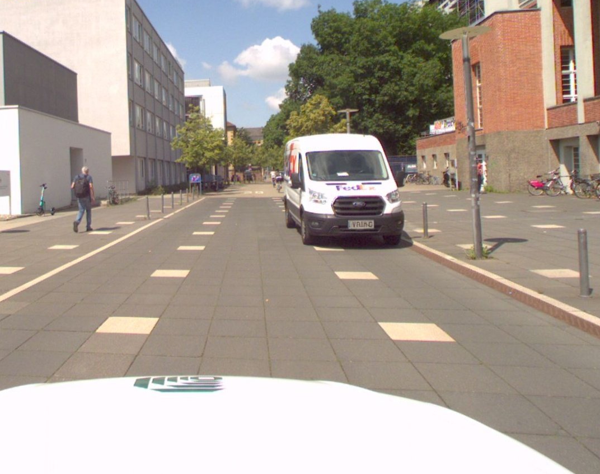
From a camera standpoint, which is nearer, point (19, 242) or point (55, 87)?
point (19, 242)

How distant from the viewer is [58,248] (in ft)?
34.5

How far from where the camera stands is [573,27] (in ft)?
96.4

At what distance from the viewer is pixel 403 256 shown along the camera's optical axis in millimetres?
10448

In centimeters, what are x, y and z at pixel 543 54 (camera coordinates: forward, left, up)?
(2939, -1144, 902)

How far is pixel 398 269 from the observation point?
8979 mm

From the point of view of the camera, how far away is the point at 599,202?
842 inches

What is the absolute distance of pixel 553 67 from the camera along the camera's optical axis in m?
29.4

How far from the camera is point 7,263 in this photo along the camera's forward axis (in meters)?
8.54

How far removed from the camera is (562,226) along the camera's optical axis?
14.7 metres

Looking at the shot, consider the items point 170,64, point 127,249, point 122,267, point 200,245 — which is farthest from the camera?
point 170,64

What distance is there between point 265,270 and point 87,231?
728 centimetres

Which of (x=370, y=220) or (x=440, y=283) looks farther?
(x=370, y=220)

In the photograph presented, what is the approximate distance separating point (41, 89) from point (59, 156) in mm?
4291

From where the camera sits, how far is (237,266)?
902 cm

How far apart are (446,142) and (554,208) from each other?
27.4m

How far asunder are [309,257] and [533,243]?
460 cm

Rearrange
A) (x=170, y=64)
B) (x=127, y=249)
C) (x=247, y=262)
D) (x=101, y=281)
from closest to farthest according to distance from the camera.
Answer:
(x=101, y=281) < (x=247, y=262) < (x=127, y=249) < (x=170, y=64)

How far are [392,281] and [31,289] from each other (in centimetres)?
491

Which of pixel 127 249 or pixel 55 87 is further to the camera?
pixel 55 87

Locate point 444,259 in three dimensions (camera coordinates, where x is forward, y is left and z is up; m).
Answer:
(10.07, -2.25, -0.33)

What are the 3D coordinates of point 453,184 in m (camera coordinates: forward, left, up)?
(39.47, -9.57, 3.65)

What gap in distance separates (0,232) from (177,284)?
8788 millimetres
